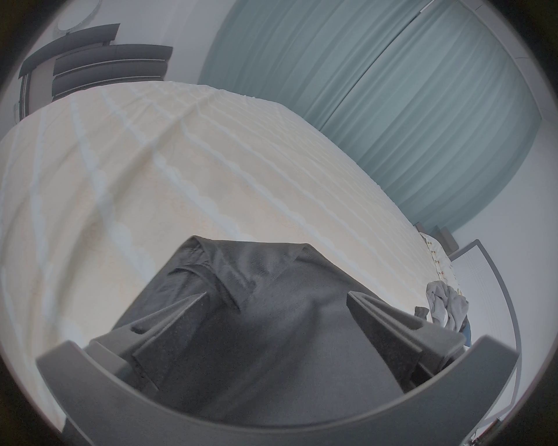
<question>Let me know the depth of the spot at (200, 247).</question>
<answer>113 millimeters</answer>
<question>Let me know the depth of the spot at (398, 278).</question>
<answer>275 millimeters</answer>
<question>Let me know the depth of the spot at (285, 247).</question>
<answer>162 millimeters</answer>
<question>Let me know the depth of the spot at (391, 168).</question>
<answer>1026 millimeters</answer>
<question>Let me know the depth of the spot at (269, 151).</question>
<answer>283 millimeters</answer>
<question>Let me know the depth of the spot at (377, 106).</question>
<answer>796 millimeters</answer>
